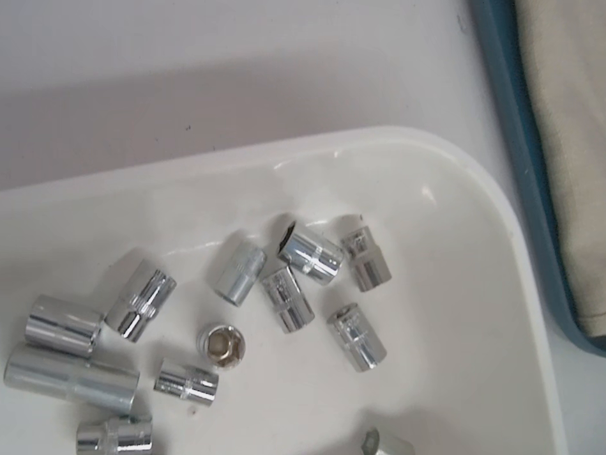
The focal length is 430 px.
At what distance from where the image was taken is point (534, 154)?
0.258 metres

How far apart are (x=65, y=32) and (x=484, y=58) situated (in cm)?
21.3

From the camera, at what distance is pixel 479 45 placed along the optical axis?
263 mm

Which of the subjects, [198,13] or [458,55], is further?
[458,55]

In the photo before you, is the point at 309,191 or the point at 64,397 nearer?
the point at 64,397

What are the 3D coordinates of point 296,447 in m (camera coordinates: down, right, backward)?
(0.096, -0.004, -0.194)

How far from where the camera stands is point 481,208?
0.175m

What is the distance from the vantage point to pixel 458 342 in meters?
0.202

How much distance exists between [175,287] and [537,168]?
197 millimetres

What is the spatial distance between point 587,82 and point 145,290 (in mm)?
245

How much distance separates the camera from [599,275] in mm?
250

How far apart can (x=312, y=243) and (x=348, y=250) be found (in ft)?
0.071

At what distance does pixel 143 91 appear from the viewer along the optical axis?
0.191m

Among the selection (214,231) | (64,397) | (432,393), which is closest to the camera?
(64,397)

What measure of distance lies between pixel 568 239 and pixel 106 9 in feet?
0.826

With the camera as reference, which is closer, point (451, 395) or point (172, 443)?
point (172, 443)

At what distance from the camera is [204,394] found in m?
0.175

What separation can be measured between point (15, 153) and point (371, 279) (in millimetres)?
167

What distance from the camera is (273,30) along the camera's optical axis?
0.721ft

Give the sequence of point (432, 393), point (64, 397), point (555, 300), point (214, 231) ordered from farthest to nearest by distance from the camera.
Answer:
point (555, 300) → point (432, 393) → point (214, 231) → point (64, 397)

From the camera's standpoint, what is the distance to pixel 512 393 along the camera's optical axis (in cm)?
18.0

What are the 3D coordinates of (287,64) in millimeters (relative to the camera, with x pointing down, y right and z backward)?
(-73, -10, -220)

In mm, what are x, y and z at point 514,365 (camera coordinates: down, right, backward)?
(51, 79, -179)
